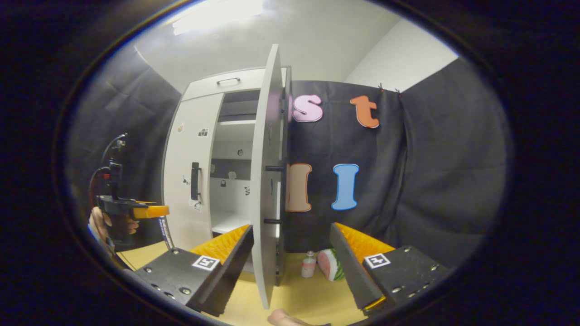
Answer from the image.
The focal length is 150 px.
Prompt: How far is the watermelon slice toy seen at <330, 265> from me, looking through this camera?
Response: Roughly 0.538m.

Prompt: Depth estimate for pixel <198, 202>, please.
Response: 0.438m.

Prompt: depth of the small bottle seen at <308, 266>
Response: 0.542m from the camera.

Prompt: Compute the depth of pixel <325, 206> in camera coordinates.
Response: Roughly 0.812m.

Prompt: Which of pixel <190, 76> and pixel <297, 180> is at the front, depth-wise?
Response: Going with pixel <297, 180>.

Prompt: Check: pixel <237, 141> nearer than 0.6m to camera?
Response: No

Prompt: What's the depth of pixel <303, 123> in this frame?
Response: That's 0.836m.

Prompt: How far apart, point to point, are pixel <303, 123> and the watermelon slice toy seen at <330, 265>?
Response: roughly 0.898m

